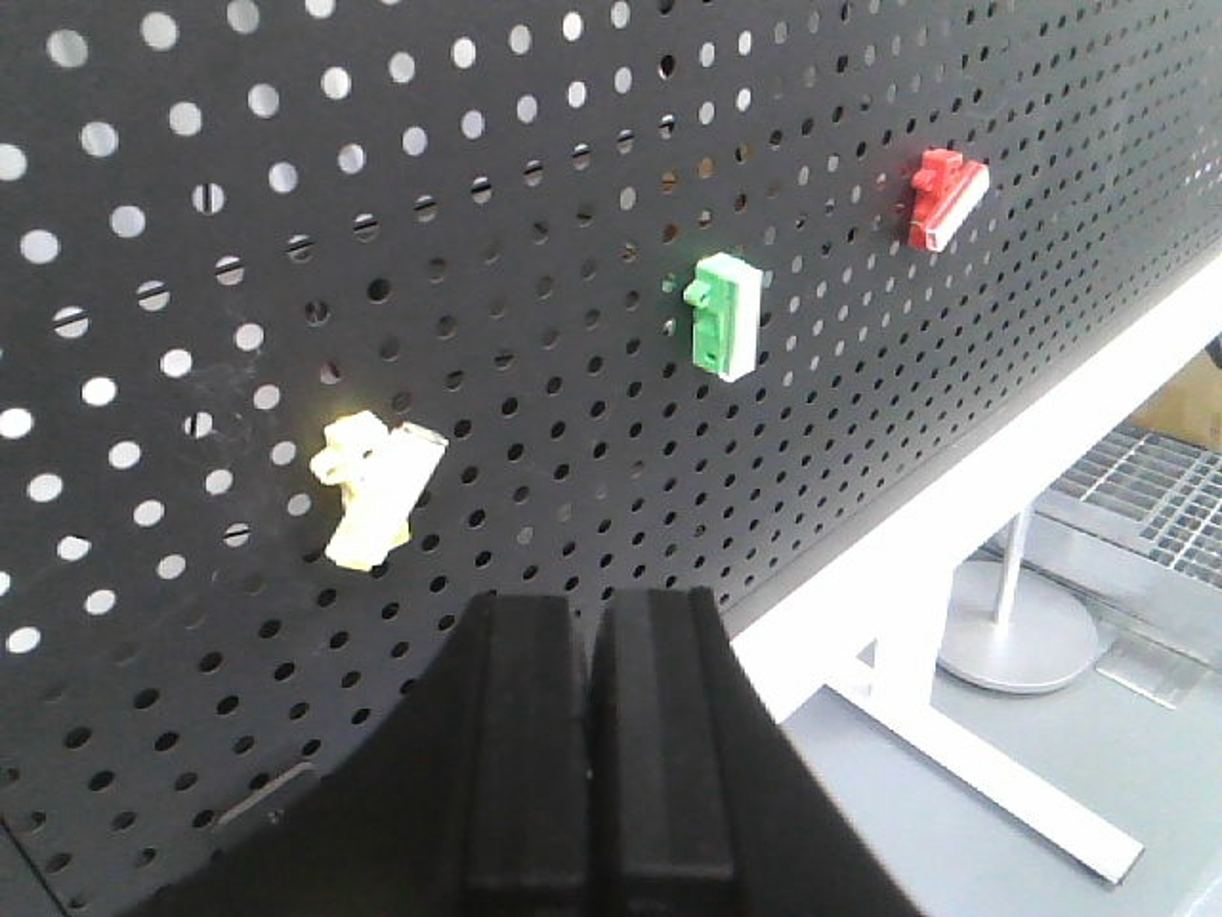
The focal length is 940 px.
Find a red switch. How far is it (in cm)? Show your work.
Pixel: (951, 182)
Edges: (921, 246), (962, 156)
Apparent size = sqrt((962 - 921)^2 + (246 - 156)^2) = 99 px
True size ≈ 3.5 cm
Depth = focal length * true size / apparent size = 940 * 3.5 / 99 = 33.2 cm
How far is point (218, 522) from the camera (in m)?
0.22
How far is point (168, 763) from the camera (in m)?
0.24
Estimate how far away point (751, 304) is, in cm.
28.7
